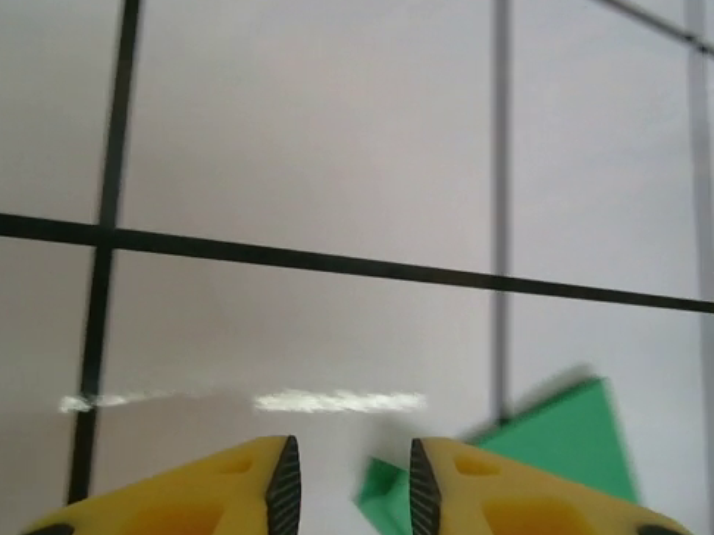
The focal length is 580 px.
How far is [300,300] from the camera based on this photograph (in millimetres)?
127

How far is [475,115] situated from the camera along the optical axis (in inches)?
6.21

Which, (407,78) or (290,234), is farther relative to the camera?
(407,78)

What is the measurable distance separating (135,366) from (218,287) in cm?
2.2

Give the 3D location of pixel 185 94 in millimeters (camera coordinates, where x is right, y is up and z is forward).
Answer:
(-35, 35, 117)

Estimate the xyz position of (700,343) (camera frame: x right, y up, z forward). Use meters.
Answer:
(0.118, -0.026, 0.202)

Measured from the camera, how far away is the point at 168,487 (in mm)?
73

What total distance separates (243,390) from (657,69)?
0.182 meters

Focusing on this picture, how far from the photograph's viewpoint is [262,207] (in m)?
0.124

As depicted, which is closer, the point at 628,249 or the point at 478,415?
the point at 478,415

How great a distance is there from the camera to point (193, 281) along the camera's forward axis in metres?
0.115

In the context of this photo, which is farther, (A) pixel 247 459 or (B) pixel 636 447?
(B) pixel 636 447

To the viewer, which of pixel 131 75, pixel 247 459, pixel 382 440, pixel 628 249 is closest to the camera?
pixel 247 459

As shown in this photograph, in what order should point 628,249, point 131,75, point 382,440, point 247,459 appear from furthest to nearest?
1. point 628,249
2. point 382,440
3. point 131,75
4. point 247,459

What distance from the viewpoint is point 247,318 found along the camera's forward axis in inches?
4.73

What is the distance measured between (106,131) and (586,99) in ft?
0.471

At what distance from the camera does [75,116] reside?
0.349 feet

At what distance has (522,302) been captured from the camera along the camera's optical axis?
160 millimetres

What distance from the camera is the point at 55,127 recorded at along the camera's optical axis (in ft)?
0.343

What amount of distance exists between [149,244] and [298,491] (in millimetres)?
54

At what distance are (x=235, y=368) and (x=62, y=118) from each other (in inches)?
2.28

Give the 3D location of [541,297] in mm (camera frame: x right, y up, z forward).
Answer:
(52, -8, 164)

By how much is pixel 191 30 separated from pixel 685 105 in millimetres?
180
